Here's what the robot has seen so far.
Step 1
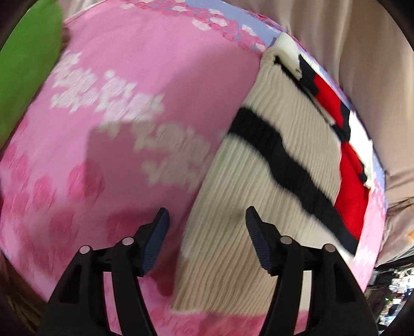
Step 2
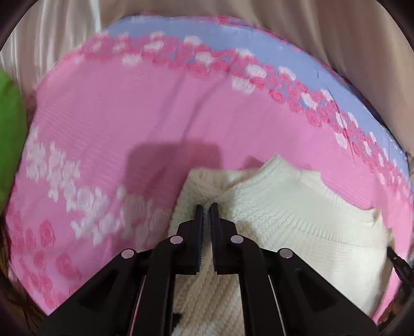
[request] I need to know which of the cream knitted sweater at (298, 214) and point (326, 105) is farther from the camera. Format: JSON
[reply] {"estimate": "point (326, 105)"}
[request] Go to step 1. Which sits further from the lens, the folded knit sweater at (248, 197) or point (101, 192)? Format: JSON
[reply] {"estimate": "folded knit sweater at (248, 197)"}
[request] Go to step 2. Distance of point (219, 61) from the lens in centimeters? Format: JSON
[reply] {"estimate_cm": 21.6}
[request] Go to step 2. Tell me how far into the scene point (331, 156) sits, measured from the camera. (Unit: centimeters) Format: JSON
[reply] {"estimate_cm": 18.4}
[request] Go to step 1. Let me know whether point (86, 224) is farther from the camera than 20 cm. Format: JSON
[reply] {"estimate": false}
